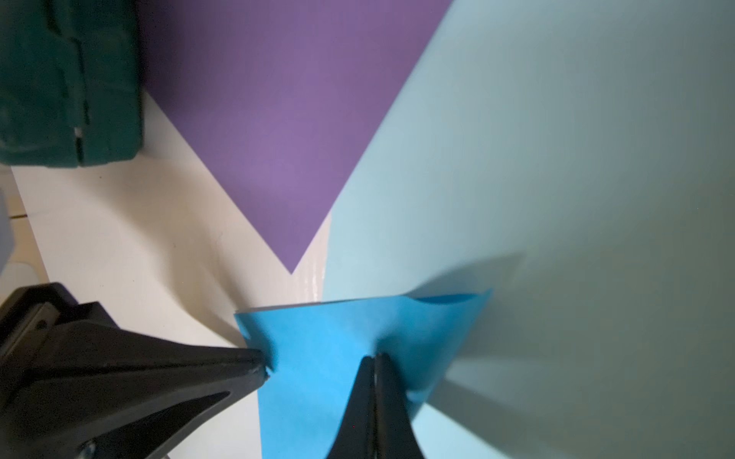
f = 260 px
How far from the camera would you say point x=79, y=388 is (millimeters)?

~92 mm

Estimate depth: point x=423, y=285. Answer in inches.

~3.1 in

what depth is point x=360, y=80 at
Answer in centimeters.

~7.0 cm

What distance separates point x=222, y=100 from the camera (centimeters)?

~9.7 cm

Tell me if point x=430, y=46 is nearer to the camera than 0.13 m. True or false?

true

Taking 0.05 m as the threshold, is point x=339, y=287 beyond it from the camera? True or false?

true

